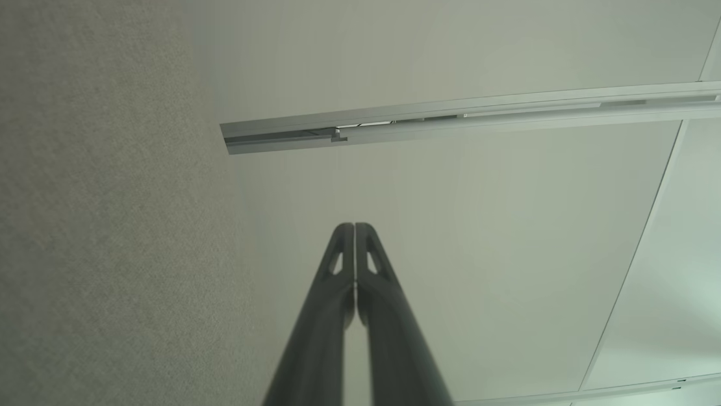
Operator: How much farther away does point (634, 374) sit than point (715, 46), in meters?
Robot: 0.536 meters
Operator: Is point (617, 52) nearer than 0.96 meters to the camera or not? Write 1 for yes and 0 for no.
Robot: 1
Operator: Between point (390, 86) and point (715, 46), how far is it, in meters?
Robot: 0.659 meters
